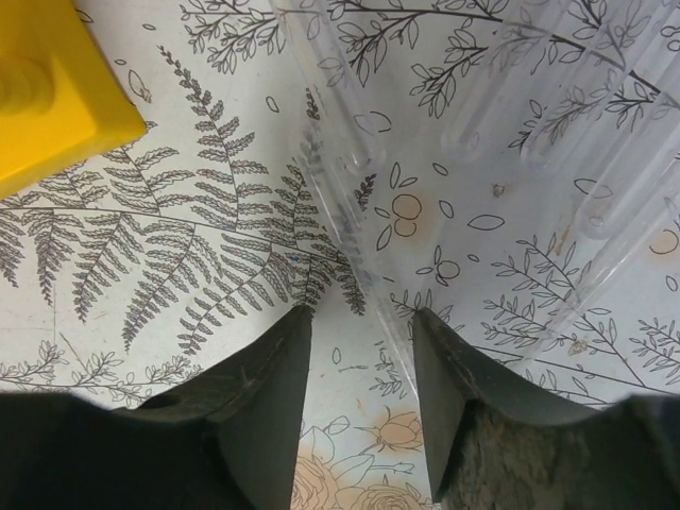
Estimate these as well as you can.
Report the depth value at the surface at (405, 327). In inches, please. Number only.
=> 6.0
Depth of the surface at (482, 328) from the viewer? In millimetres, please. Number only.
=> 149
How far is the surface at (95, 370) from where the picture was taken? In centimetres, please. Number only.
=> 17.3
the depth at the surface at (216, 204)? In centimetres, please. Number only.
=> 14.6
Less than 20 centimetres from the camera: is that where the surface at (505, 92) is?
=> yes
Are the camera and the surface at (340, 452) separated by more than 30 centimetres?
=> no
